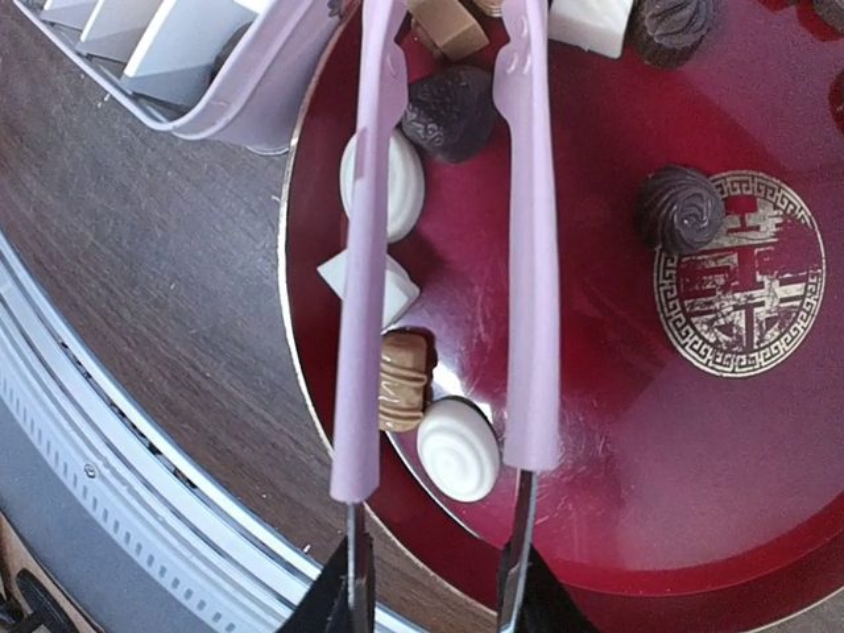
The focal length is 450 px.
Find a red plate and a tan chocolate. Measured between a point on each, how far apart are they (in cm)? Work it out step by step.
Red plate: at (695, 488), depth ≈ 14.2 cm
Tan chocolate: at (402, 350), depth ≈ 14.3 cm
Gap in the image plane ≈ 12.4 cm
Depth gap = 14.3 - 14.2 = 0.1 cm
Total distance = √(gap in the image plane² + depth gap²) = √(12.4² + 0.1²) = 12.4 cm
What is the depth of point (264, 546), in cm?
19.9
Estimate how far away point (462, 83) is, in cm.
11.9
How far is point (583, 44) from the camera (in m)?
0.12
